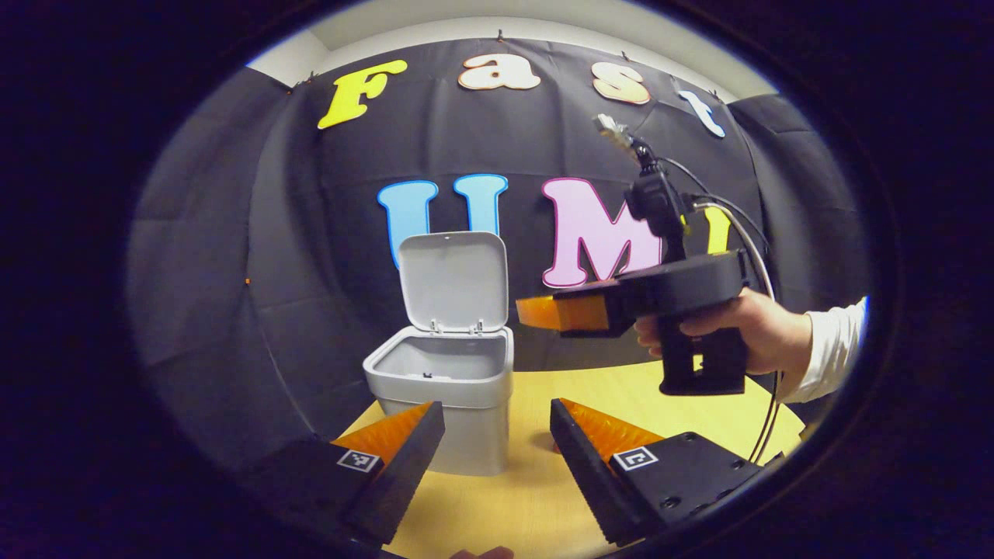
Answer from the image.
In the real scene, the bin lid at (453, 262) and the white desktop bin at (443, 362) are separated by 0.237 metres, point to point.
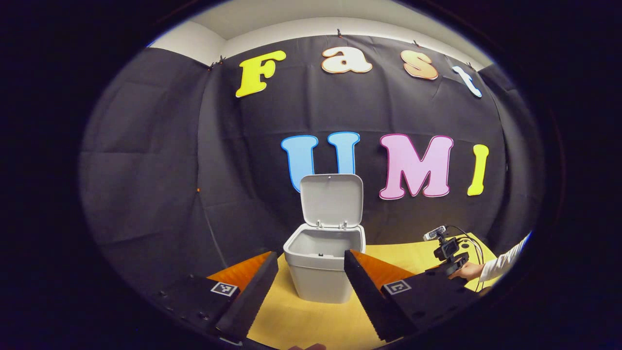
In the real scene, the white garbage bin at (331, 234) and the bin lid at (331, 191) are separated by 0.178 metres, point to point.
